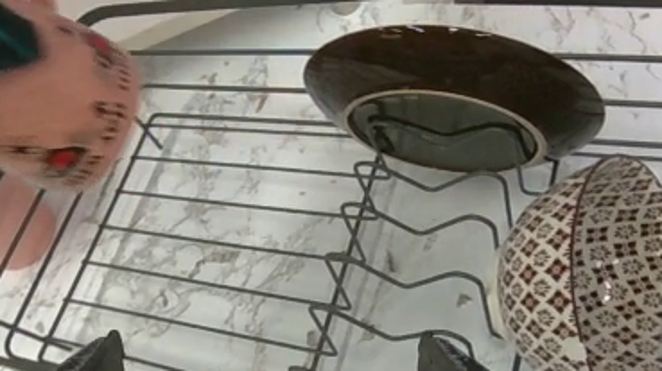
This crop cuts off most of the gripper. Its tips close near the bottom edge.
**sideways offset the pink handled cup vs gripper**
7.9 cm to the left

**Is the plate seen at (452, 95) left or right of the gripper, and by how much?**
8.6 cm to the right

